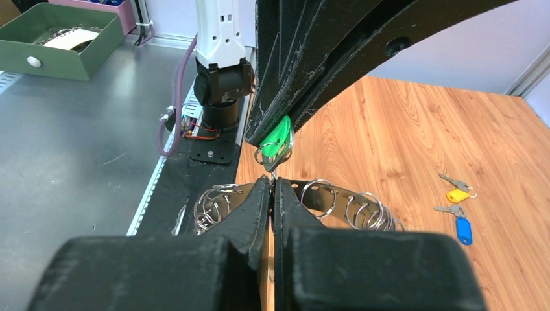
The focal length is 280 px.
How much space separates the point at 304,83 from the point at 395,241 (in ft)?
0.29

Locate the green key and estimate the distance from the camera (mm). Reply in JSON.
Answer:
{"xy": [278, 135], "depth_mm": 127}

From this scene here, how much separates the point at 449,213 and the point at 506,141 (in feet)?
0.96

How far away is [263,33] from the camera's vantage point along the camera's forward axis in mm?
137

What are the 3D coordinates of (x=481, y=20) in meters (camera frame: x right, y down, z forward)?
(0.488, -0.312, 0.642)

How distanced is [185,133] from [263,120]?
41.4 cm

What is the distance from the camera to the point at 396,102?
2.155 ft

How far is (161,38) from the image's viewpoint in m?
0.72

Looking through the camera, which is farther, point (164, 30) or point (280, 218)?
point (164, 30)

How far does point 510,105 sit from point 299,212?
860mm

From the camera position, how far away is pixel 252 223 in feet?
0.29

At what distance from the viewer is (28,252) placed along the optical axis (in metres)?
0.35

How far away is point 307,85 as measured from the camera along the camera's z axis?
11.4 cm

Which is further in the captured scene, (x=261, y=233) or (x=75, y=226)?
(x=75, y=226)

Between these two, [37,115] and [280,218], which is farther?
[37,115]

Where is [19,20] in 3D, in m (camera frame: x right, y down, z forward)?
(-0.553, -0.293, 0.606)

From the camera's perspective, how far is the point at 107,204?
1.321ft

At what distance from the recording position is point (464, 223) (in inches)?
17.67
